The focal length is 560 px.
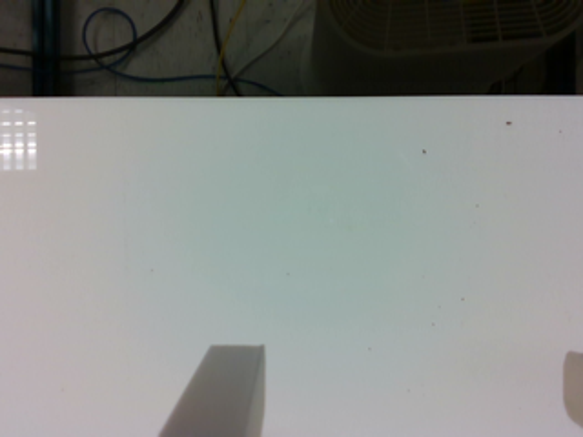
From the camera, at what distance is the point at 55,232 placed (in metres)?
0.30

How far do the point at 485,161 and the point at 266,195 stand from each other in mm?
119

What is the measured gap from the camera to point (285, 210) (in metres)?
0.30

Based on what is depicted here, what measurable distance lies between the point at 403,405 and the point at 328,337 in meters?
0.05

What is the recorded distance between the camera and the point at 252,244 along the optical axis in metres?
0.30

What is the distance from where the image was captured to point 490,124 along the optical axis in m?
0.30

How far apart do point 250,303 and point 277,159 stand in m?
0.08

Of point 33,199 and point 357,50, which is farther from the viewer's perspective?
point 357,50

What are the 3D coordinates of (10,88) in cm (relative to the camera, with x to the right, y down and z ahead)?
(-62.9, -28.7, 125.3)

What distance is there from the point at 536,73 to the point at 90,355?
131.0 centimetres

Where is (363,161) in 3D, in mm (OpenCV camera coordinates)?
(38, -30, 301)

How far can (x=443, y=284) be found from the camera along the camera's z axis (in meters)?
0.30

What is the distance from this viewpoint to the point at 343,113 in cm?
30.1

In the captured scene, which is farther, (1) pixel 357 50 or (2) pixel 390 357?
(1) pixel 357 50

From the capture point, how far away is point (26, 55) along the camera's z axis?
1240 millimetres

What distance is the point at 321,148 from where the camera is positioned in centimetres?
30.1

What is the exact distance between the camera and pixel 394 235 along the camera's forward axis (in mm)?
301

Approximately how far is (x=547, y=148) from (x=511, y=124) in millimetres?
23

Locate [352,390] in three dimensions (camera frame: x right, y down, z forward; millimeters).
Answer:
(32, 93, 301)

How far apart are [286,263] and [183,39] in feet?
3.49
